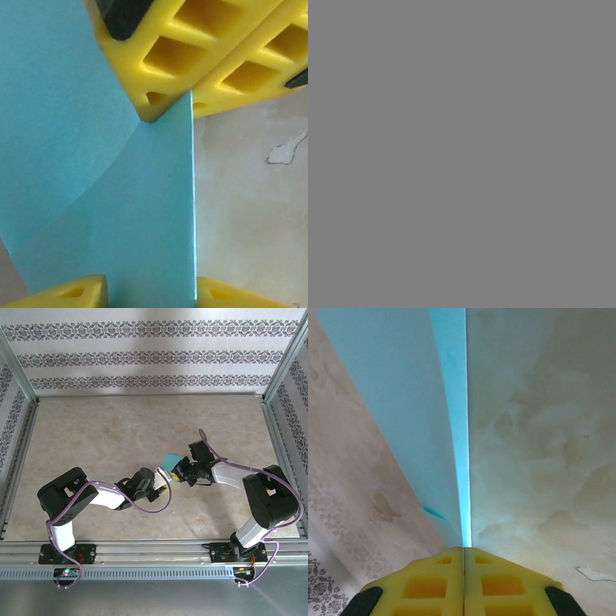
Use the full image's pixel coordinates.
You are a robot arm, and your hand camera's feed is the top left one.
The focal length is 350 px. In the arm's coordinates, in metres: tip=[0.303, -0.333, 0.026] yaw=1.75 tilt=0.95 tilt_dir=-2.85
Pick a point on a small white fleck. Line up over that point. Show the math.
Small white fleck: at (284, 150)
Going straight down, the gripper lands at: (147, 293)
Gap right in the picture ≈ 0.045 m
Gap up in the picture ≈ 0.046 m
Picture right, in the arm's axes = (cos(yaw), sin(yaw)) = (cos(1.75), sin(1.75)) = (-0.178, 0.984)
Picture up, in the arm's axes = (-sin(yaw), cos(yaw)) = (-0.984, -0.178)
Move = gap right × picture right + gap up × picture up = 0.045 × (-0.178, 0.984) + 0.046 × (-0.984, -0.178) = (-0.053, 0.036) m
New position = tip + move = (0.303, -0.333) + (-0.053, 0.036) = (0.250, -0.297) m
Distance to move = √((-0.053)² + 0.036²) = 0.064 m
Lined up already (within 0.02 m)? 0.064 ≥ 0.02, so no
